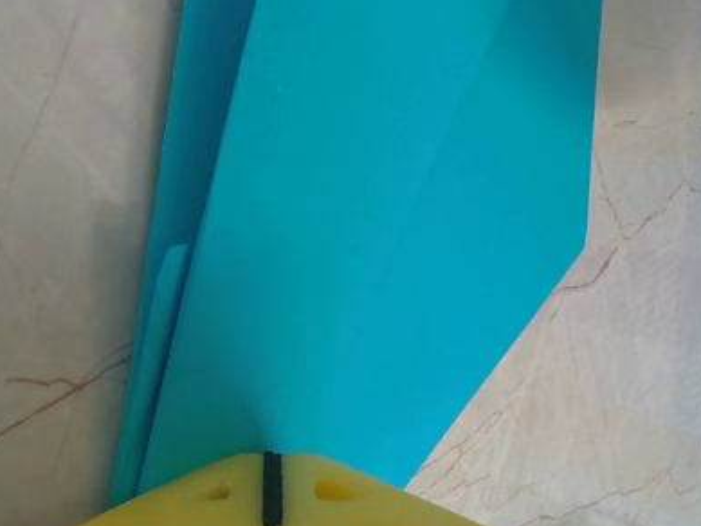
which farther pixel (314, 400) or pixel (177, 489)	pixel (314, 400)
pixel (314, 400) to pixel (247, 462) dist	1.5 centimeters
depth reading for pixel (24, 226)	6.6 centimeters
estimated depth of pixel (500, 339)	13.4 centimeters
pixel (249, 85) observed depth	8.1 centimeters
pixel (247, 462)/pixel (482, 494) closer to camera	pixel (247, 462)
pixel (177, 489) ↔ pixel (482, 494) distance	7.9 centimeters
